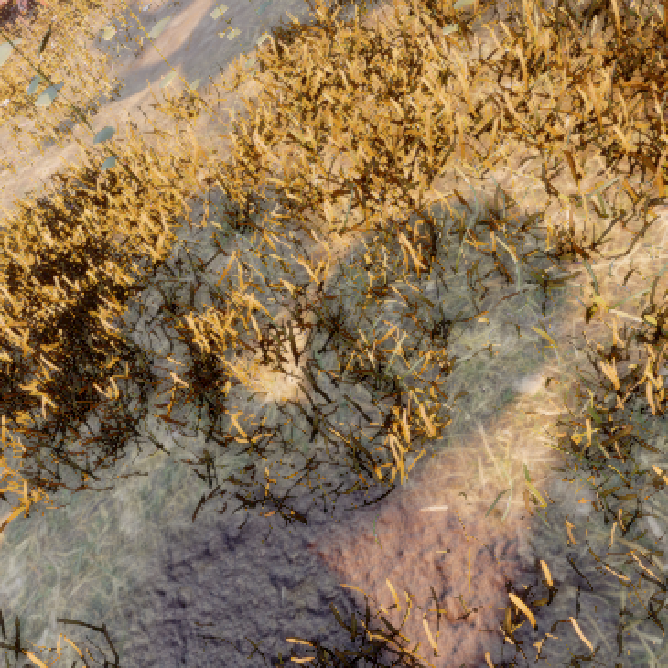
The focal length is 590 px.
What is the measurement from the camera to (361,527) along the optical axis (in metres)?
4.14

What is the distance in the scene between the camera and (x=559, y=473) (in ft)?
12.5

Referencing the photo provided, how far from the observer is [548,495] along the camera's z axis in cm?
346

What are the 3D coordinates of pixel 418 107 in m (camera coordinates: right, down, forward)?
(0.79, -2.16, 5.84)

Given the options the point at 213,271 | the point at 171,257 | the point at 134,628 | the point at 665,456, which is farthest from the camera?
the point at 171,257

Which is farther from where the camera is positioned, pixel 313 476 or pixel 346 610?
pixel 313 476

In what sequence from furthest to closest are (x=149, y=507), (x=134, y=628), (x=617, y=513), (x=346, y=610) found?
(x=149, y=507), (x=134, y=628), (x=346, y=610), (x=617, y=513)

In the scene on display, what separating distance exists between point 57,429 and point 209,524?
7.24 feet

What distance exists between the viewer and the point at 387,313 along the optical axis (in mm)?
5007

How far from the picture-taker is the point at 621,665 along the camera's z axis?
288 centimetres

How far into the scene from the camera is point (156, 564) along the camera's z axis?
4.62 meters

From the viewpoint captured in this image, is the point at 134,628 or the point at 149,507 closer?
the point at 134,628

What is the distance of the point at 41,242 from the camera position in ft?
25.5

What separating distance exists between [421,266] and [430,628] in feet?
8.55

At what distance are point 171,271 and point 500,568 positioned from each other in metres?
4.45

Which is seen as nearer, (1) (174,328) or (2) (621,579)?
(2) (621,579)

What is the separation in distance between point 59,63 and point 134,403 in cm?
1108

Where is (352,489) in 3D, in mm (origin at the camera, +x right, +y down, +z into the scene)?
(117, 1099, 4058)

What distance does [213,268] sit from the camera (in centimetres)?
622

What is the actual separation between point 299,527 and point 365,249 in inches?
100

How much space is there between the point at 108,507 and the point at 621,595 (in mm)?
4093

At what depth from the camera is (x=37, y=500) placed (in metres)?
5.52

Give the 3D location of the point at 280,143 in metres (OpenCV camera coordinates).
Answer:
(-0.63, -2.15, 6.78)
